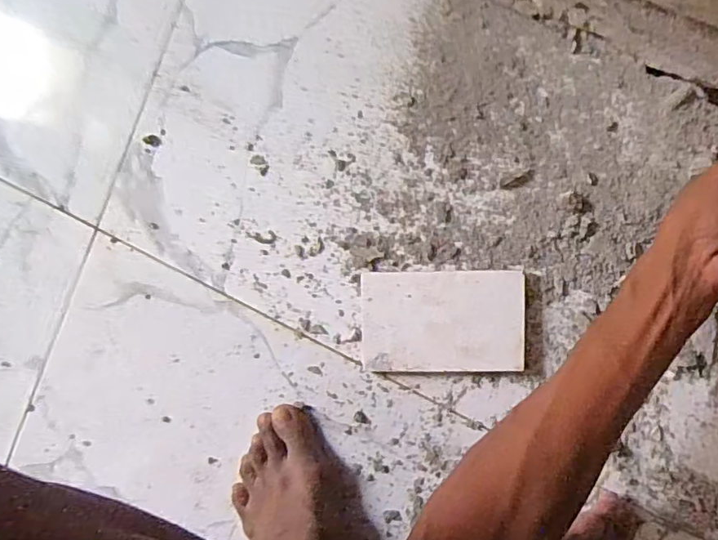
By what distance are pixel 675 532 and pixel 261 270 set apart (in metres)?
0.446

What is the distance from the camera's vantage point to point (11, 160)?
0.550 metres

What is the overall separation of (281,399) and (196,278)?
13.6 centimetres

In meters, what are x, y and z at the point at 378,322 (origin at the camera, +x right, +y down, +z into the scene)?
(0.020, 0.048, 0.477)

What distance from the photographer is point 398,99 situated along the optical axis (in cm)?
48.1

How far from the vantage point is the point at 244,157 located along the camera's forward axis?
0.516 metres

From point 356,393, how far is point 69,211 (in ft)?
1.009

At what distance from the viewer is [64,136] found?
21.36 inches

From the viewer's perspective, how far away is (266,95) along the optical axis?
510mm

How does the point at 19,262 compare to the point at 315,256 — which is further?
the point at 19,262

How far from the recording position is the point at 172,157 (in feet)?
1.737

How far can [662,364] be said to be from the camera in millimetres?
308

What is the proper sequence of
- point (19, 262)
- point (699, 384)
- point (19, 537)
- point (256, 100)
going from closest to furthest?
point (19, 537) < point (699, 384) < point (256, 100) < point (19, 262)

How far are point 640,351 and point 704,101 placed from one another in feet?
0.799

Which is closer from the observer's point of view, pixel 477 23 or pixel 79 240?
pixel 477 23

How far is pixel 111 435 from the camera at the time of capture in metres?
0.552

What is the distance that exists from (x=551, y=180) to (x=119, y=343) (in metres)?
0.424

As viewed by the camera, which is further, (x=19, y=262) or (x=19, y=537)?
(x=19, y=262)

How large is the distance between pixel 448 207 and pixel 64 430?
1.408 ft

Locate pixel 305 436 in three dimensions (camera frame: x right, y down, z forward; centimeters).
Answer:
(-4.6, 15.1, 48.3)

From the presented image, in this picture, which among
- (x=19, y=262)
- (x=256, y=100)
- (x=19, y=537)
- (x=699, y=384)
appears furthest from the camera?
(x=19, y=262)

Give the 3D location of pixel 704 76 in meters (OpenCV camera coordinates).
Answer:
(0.268, -0.150, 0.395)

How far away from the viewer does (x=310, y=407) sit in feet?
1.653
